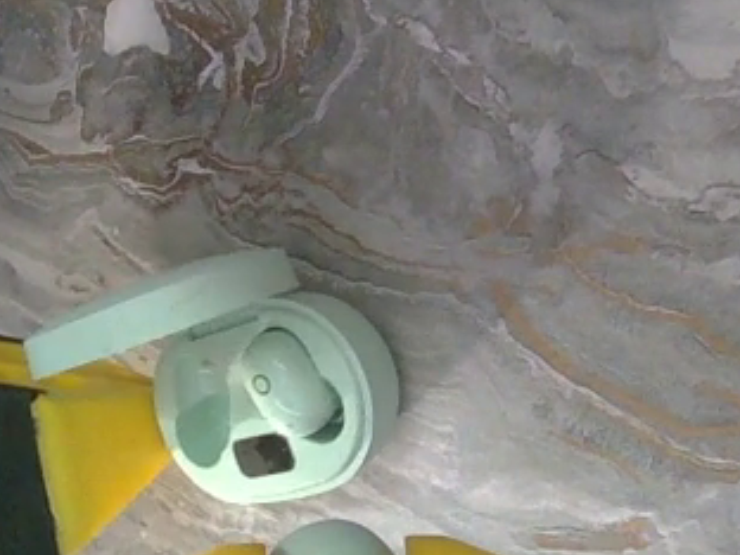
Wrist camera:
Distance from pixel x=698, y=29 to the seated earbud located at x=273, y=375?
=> 3.9 in
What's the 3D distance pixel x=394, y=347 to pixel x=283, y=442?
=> 1.2 in
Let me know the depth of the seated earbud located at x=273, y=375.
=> 7.2 in
